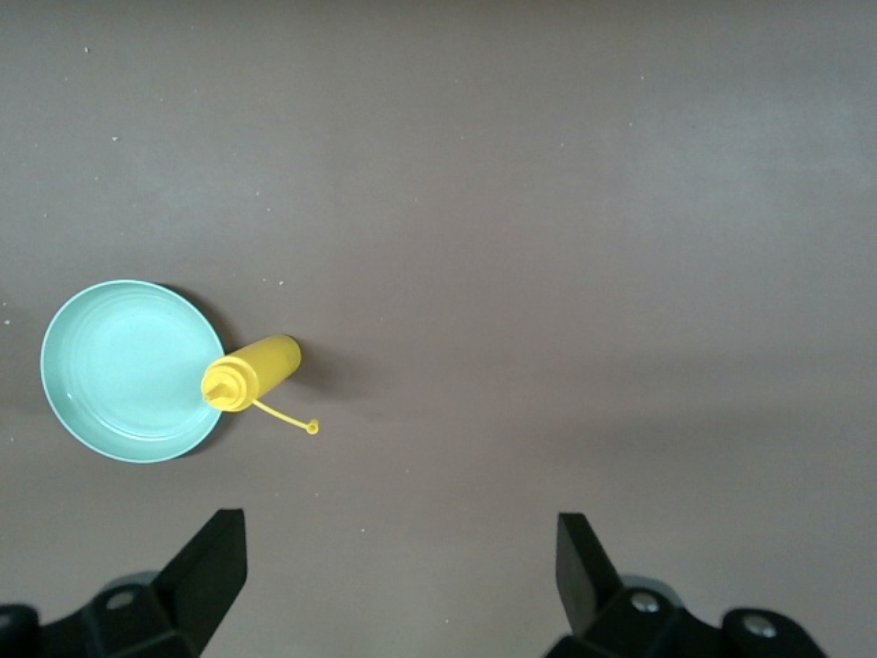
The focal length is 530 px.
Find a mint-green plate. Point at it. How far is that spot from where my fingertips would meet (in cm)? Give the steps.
Where the fingertips would meet: at (407, 524), depth ≈ 16.4 cm
Mint-green plate: at (129, 350), depth ≈ 57.4 cm
Forward = object depth − fingertip depth = 57.4 − 16.4 = 41.0 cm
Right of the fingertips ≈ -33.0 cm
Down from the fingertips ≈ -3.9 cm
Total distance = √(forward² + right² + down²) = √(41.0² + (-33.0)² + (-3.9)²) = 52.8 cm
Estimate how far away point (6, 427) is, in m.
0.594
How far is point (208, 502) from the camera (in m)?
0.604
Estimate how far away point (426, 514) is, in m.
0.602
